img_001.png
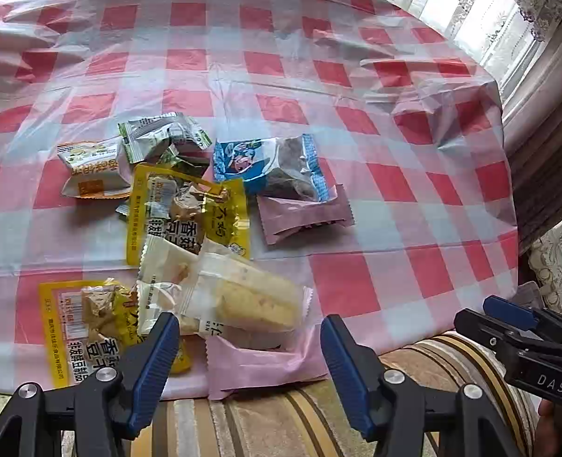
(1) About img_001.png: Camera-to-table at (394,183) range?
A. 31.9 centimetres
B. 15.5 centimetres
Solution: A
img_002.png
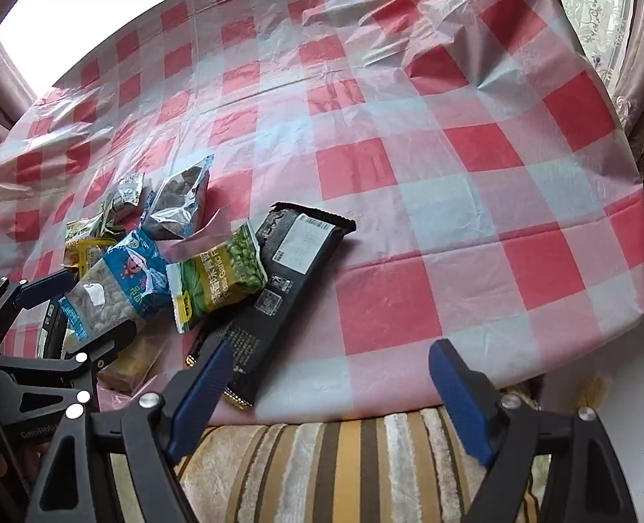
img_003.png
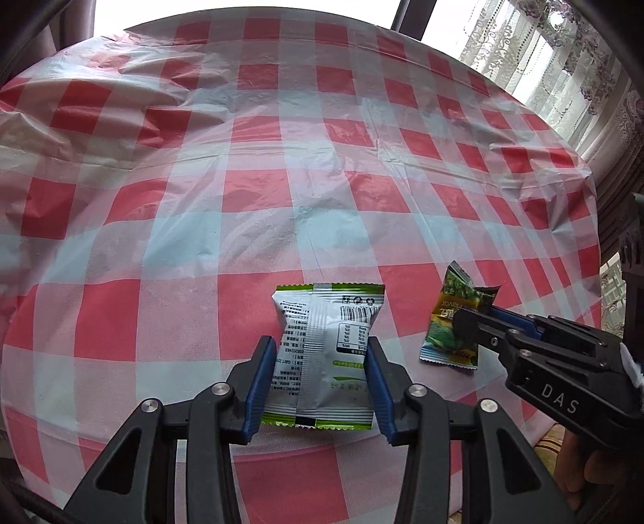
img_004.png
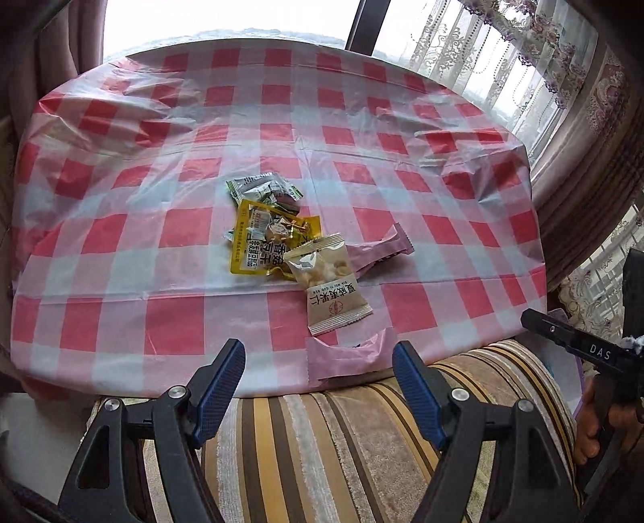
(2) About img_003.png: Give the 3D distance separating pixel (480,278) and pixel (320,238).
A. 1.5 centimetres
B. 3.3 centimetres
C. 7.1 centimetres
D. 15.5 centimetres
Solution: D
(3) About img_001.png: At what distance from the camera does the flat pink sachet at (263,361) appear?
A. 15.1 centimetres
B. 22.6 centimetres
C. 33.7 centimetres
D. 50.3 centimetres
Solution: A
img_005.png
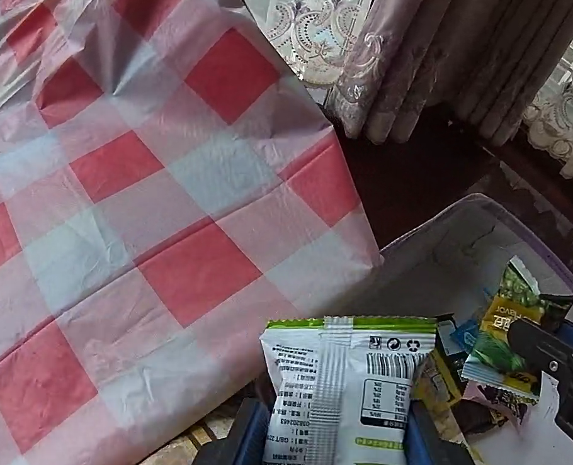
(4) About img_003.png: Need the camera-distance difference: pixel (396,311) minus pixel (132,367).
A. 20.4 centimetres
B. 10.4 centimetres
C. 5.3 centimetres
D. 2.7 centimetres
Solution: C
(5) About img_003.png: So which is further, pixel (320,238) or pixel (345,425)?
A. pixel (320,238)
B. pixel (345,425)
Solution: A
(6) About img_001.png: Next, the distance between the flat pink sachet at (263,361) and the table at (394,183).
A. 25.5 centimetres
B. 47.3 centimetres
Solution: A
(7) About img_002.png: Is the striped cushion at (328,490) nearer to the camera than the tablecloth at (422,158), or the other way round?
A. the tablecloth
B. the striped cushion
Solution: B
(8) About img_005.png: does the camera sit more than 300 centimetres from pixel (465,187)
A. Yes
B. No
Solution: B
